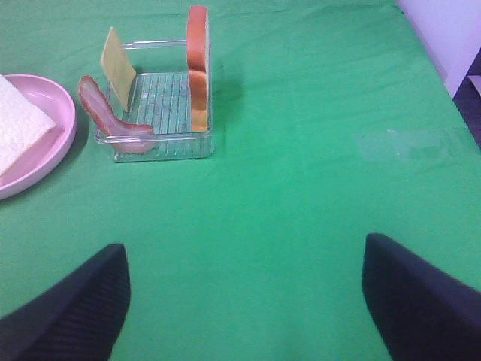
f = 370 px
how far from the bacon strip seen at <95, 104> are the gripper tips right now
Around 14.3 inches to the bacon strip seen at <95, 104>.
